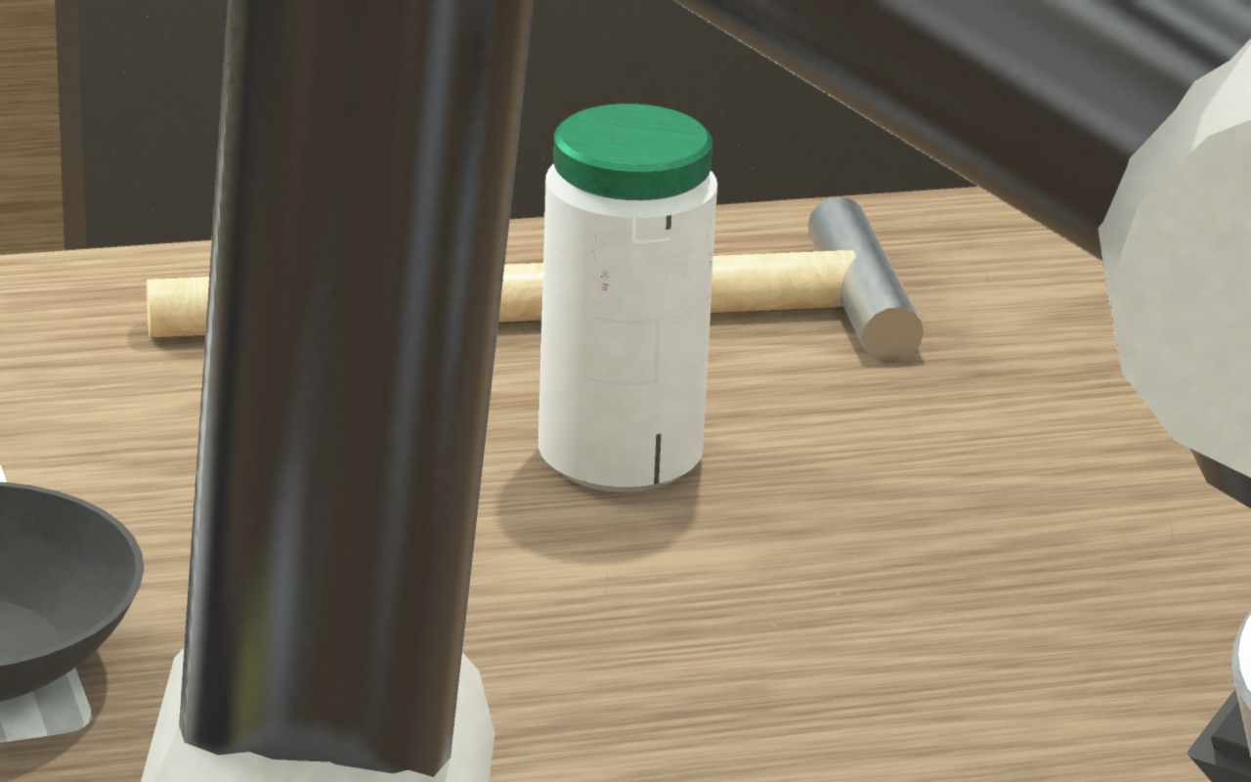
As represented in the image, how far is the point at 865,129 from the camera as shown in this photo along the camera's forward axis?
277.3cm

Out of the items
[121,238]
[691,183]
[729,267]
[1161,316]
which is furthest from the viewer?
[121,238]

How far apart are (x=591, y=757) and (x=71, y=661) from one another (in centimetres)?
18.5

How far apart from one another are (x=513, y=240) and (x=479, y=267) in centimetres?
73.5

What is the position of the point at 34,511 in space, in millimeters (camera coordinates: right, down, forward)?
(-220, 45, 1378)

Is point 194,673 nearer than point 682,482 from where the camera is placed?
Yes

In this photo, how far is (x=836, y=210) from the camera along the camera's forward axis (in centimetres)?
164.9

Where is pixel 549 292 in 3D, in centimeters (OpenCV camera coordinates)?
(-3.0, -3.8, 144.4)

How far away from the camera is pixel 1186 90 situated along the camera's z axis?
84.9cm

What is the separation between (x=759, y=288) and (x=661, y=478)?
0.530ft

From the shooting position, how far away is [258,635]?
0.972 m

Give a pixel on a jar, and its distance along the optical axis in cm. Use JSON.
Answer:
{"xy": [626, 297], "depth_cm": 142.3}

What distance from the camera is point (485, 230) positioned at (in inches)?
36.64

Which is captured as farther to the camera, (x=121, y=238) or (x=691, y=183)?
(x=121, y=238)

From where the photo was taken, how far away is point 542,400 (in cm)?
147.1

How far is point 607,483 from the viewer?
1462 mm

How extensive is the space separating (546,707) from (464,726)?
11.21 inches

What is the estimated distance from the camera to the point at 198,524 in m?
0.979
